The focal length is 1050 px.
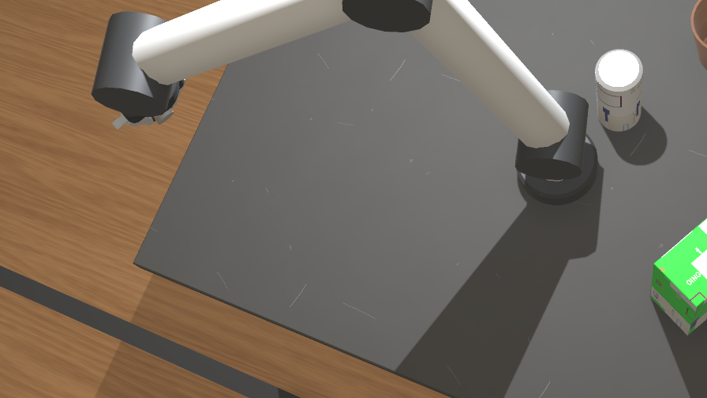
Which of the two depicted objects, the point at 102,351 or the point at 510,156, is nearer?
the point at 510,156

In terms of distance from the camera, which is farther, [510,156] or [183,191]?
[183,191]

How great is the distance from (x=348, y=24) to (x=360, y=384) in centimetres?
95.9

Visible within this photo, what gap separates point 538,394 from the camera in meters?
1.239

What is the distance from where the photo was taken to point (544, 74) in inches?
53.50

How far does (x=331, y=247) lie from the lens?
1357 millimetres

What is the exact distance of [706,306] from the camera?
111.8cm

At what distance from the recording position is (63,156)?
2.516 meters

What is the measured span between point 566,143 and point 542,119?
66 mm

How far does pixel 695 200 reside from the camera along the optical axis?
4.147 feet

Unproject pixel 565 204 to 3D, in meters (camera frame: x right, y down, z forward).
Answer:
(0.262, 0.006, 1.296)

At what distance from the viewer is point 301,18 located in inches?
36.24

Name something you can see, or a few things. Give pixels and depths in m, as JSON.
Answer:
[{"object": "can", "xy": [619, 89], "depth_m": 1.190}]

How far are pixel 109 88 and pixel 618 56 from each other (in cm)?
57.2

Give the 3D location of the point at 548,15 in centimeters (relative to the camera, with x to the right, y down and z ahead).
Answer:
(25.7, -24.2, 138.3)

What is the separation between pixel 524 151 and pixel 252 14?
0.390 metres

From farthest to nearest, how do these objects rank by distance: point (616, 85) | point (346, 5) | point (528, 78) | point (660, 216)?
1. point (660, 216)
2. point (616, 85)
3. point (528, 78)
4. point (346, 5)

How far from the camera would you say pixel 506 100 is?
1.064 metres
